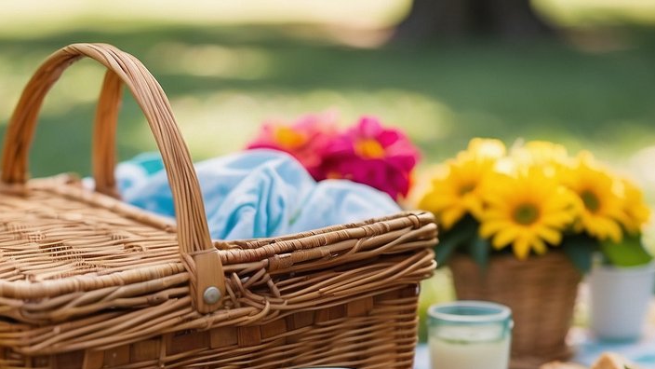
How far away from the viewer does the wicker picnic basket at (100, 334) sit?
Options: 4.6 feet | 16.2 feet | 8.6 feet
4.6 feet
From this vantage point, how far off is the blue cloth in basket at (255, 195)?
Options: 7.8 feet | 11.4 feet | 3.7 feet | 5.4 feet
5.4 feet
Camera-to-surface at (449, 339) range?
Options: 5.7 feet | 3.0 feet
5.7 feet
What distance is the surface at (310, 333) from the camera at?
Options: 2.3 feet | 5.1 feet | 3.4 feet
5.1 feet
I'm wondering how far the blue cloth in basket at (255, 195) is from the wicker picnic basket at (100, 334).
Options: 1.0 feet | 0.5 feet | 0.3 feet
1.0 feet
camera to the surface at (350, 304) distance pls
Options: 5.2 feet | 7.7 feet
5.2 feet
